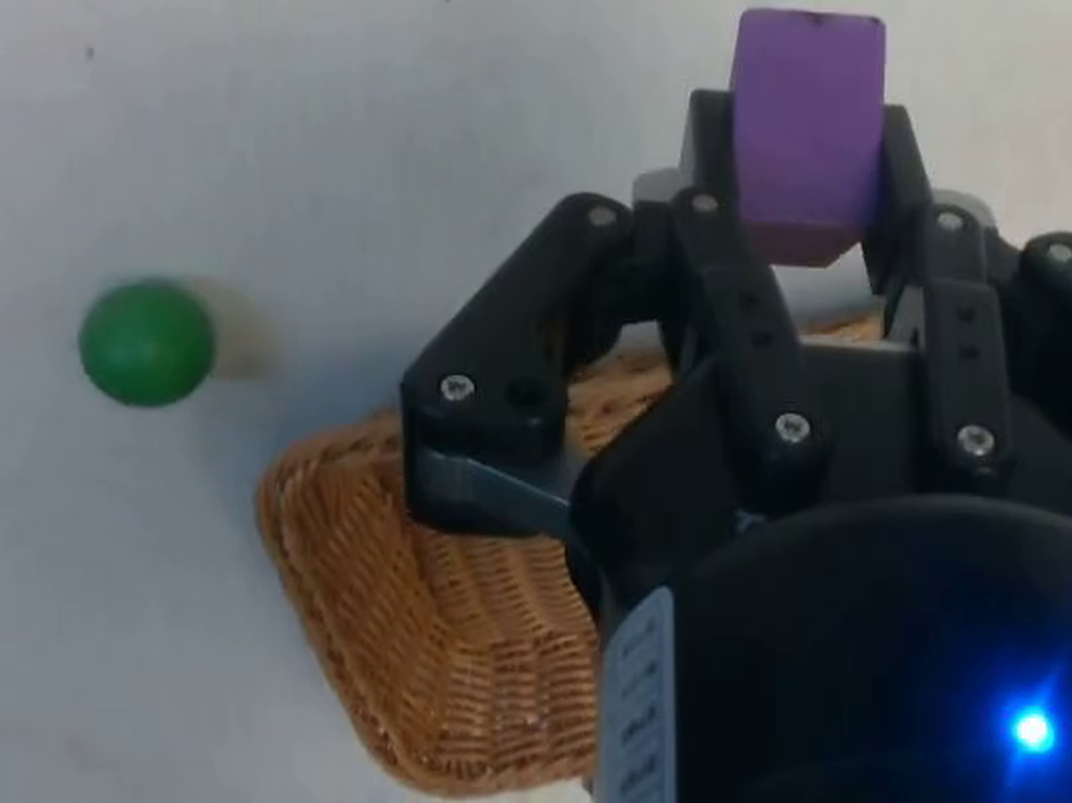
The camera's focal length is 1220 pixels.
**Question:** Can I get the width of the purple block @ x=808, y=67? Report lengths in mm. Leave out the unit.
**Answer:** 25

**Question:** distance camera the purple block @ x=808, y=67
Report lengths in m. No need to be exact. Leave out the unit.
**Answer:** 0.21

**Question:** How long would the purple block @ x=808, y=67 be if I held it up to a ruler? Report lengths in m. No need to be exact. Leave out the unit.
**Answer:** 0.04

